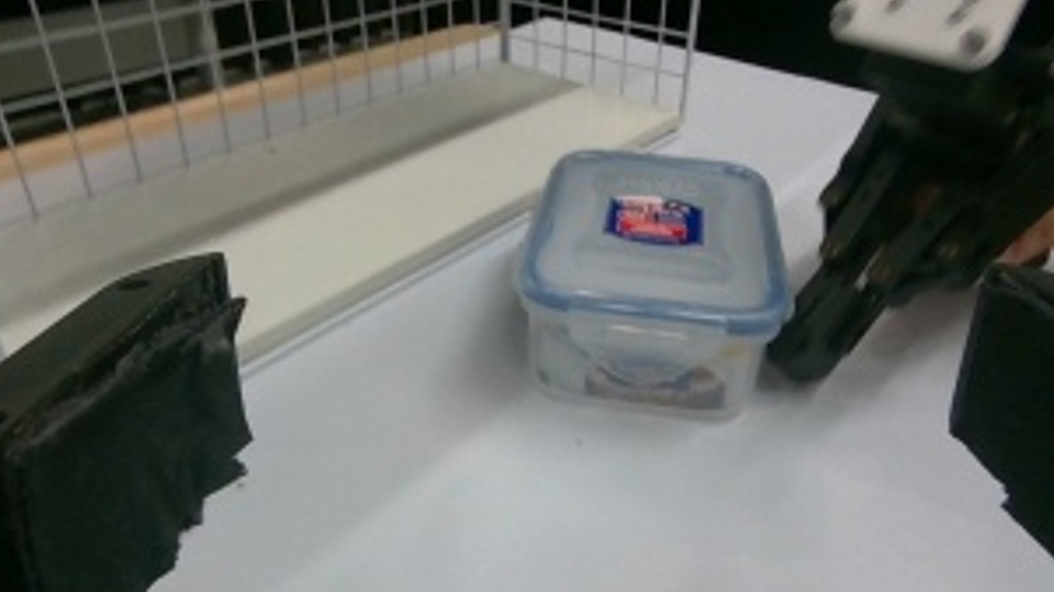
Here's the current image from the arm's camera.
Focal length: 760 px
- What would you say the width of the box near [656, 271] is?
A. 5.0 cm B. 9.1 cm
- B
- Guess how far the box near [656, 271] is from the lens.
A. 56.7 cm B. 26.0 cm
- B
